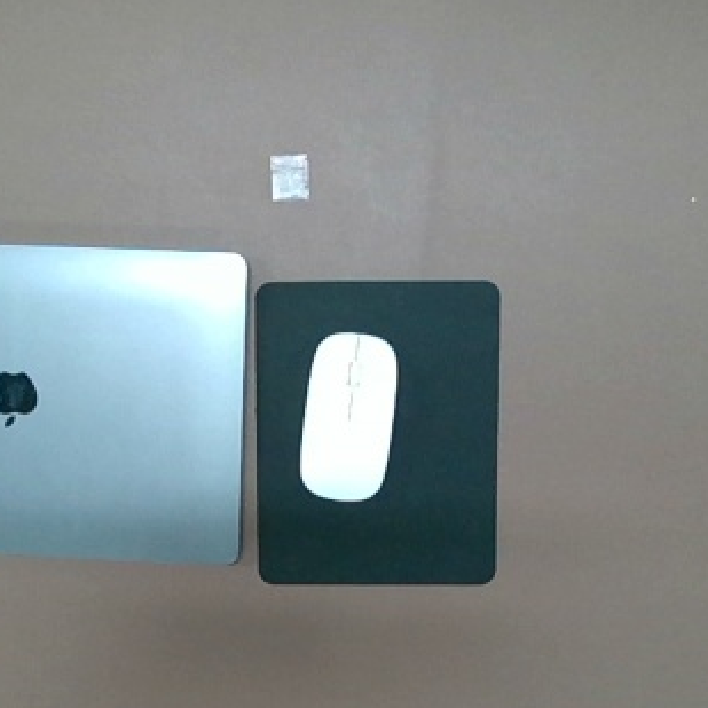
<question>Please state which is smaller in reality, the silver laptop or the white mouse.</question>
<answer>white mouse</answer>
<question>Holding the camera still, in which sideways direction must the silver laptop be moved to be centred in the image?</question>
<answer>right</answer>
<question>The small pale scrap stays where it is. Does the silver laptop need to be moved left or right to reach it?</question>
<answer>right</answer>
